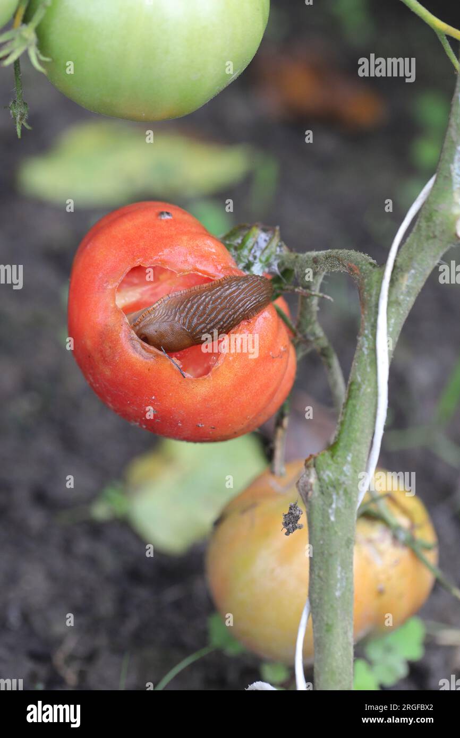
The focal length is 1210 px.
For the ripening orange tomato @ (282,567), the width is 3 inches.
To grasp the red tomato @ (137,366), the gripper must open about 3 inches.
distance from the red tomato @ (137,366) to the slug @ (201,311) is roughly 1 inch
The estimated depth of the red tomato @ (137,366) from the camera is 13 inches.
